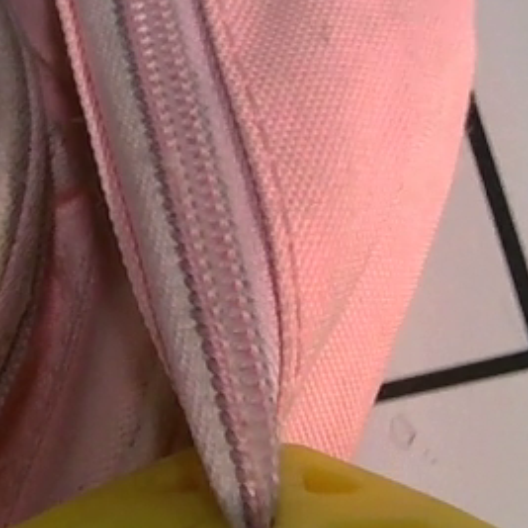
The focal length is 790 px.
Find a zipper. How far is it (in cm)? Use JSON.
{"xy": [178, 182], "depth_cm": 7.2}
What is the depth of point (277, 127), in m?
0.077
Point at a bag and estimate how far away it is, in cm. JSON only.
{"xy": [38, 54], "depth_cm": 10.6}
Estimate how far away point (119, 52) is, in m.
0.075
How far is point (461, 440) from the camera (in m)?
0.150
